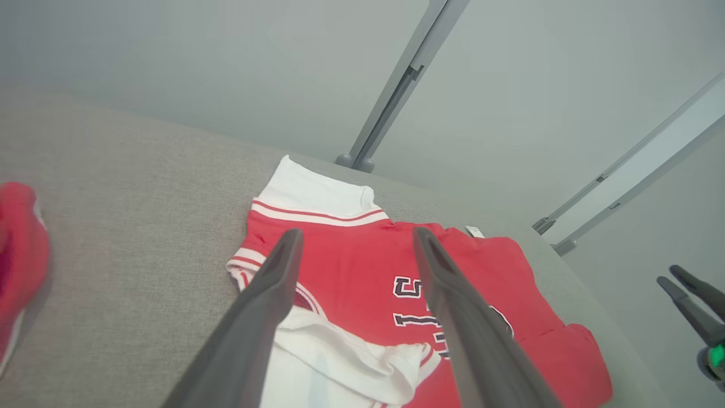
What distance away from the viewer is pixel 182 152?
270 mm

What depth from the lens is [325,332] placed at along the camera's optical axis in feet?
0.62

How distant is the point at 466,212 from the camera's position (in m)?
0.51

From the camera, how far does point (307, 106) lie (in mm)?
578

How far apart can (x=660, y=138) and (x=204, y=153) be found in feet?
4.52

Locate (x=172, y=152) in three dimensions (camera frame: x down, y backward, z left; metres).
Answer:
(-0.063, -0.263, 0.183)

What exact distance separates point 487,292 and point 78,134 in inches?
17.31

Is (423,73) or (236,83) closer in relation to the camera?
(236,83)

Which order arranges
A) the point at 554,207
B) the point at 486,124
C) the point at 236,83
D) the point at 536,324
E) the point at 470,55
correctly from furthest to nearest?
the point at 554,207 > the point at 486,124 > the point at 470,55 > the point at 236,83 > the point at 536,324

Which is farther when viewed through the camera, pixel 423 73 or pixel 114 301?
pixel 423 73

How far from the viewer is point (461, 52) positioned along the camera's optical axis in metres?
0.59

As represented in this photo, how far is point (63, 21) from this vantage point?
14.16 inches

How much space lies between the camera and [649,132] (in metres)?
0.94

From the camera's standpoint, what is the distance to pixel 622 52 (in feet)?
2.23

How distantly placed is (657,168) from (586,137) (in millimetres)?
313

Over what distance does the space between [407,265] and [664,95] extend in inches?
44.97

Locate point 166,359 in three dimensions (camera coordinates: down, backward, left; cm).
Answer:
(8.0, -15.1, 10.9)

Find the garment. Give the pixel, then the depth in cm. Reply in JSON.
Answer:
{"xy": [510, 266], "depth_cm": 38.6}
